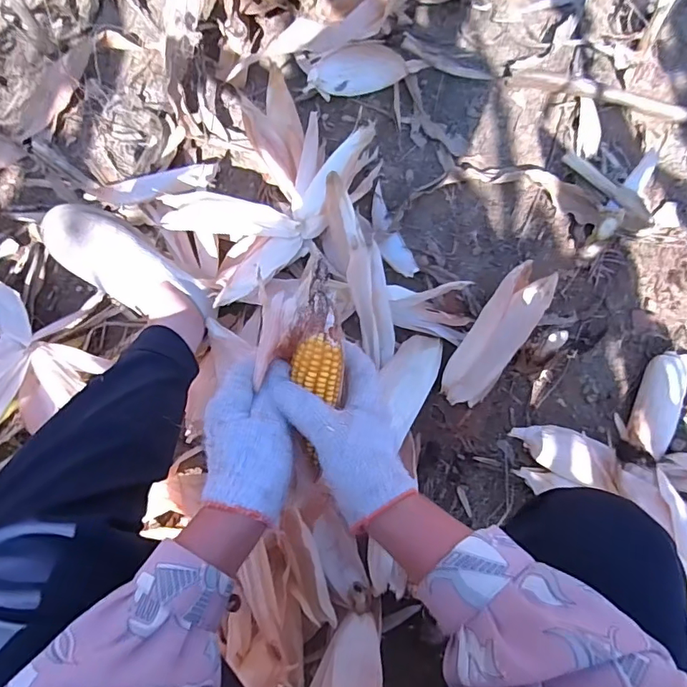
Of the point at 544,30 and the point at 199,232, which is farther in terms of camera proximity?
the point at 544,30

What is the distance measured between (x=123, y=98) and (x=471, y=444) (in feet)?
2.859

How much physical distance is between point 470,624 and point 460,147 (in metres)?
0.750

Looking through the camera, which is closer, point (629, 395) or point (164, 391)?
point (164, 391)

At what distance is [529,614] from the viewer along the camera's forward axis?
11.59 inches

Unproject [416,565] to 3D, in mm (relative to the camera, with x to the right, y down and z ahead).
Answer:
(51, 155, 341)

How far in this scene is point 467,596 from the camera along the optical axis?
0.316 meters

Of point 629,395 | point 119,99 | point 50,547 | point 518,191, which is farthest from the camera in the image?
point 119,99

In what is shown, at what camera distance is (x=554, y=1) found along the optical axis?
0.888 meters

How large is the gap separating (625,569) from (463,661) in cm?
15.7

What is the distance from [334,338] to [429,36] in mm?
790

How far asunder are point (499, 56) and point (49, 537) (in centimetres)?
98.2

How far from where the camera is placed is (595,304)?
0.753 metres

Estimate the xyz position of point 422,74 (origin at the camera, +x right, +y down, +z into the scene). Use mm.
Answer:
(141, -480, 870)

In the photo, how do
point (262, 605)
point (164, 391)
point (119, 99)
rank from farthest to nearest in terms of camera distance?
point (119, 99) > point (262, 605) > point (164, 391)

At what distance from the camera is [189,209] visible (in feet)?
2.255

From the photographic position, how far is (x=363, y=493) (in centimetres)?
35.2

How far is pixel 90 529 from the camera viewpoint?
1.192 ft

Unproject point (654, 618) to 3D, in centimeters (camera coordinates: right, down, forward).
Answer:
(22.4, 19.8, 35.1)

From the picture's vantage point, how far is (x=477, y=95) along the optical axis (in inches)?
34.10

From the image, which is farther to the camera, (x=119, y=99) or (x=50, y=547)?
(x=119, y=99)

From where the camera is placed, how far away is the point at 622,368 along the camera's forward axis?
0.732m

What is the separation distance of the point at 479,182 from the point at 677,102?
0.384 metres
